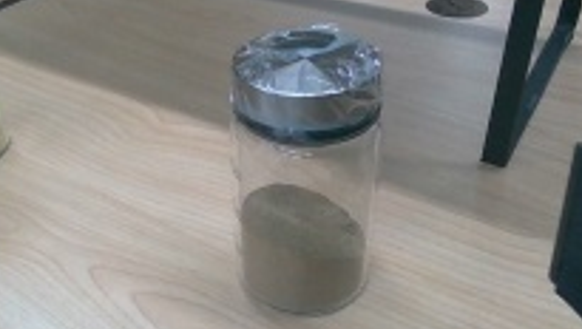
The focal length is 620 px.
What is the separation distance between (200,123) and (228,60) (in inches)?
3.73

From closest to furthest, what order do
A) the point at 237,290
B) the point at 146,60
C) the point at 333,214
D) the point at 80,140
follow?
the point at 333,214 → the point at 237,290 → the point at 80,140 → the point at 146,60

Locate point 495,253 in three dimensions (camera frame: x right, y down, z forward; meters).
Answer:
(0.100, 0.044, 0.324)

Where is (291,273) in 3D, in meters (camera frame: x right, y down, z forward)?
(-0.001, 0.046, 0.268)

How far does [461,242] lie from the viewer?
332mm

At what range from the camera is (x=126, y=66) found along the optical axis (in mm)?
504

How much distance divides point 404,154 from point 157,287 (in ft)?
0.581

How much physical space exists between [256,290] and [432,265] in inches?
3.56

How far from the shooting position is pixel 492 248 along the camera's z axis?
12.90 inches

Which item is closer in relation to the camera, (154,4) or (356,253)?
(356,253)

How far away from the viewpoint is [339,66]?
23.0 centimetres

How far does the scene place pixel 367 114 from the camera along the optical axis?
22.9 cm

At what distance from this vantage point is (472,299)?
0.299 meters

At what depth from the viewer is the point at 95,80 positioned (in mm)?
485

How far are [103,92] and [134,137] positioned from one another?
0.249 ft

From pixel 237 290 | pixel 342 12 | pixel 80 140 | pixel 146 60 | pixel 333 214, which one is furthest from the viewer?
pixel 342 12

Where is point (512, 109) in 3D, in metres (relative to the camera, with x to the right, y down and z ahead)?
(0.120, -0.031, 0.354)

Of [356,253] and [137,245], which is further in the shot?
[137,245]

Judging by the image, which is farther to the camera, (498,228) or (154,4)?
(154,4)

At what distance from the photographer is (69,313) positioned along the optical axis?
292 mm

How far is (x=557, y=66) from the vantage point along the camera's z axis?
485mm

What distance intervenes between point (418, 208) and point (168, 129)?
0.178 metres

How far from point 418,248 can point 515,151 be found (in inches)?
4.41
